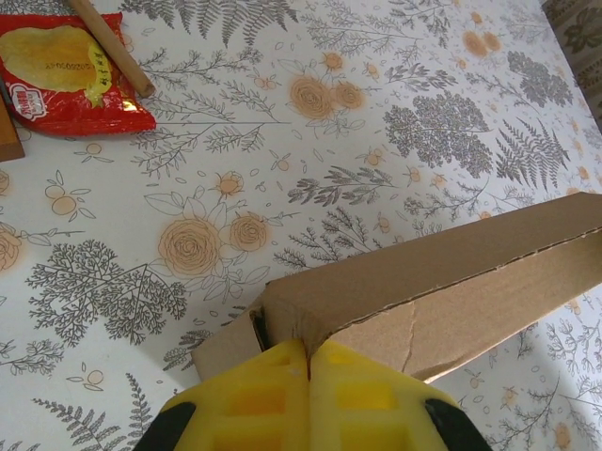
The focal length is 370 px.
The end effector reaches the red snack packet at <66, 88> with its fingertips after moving 144 mm to the left, 51 mm up and 160 mm forward.
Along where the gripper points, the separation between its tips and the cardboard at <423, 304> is 10 mm.
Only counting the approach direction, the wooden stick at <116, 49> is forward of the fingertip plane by 197 mm.
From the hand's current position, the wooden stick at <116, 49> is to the left.
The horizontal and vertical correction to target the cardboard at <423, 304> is 30 mm to the right and 9 mm up.
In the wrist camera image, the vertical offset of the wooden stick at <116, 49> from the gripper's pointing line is 72 mm up.
